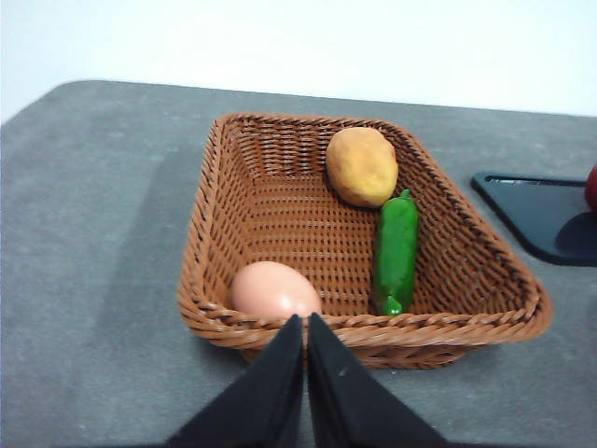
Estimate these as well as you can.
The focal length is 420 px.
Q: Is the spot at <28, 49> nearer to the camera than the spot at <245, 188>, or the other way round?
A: spot at <245, 188>
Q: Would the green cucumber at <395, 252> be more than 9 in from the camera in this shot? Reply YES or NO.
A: YES
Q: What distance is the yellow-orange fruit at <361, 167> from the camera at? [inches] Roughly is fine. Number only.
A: 14
